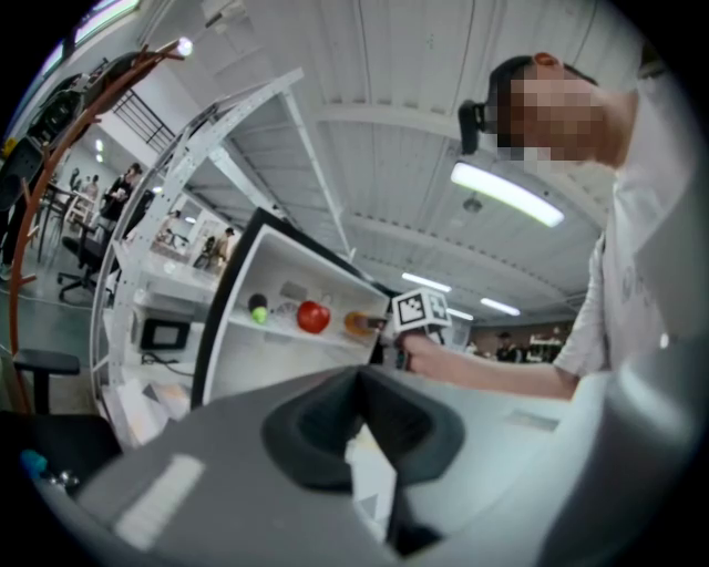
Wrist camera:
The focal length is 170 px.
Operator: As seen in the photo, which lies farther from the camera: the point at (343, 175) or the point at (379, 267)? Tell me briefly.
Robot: Looks like the point at (379, 267).
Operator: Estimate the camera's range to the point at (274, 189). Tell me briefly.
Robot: Approximately 1.20 metres.
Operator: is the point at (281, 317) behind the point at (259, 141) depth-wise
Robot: no
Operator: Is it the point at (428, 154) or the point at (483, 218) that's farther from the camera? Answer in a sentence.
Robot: The point at (483, 218) is further.
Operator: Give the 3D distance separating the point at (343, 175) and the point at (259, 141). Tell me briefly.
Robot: 1.65 metres or so.
